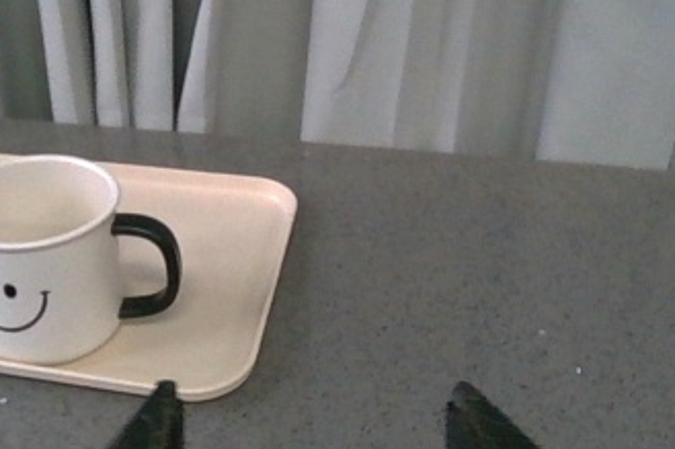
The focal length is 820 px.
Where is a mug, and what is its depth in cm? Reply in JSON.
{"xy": [31, 224], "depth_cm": 48.1}
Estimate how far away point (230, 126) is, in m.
0.703
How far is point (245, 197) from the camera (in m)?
0.605
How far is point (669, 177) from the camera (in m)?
0.637
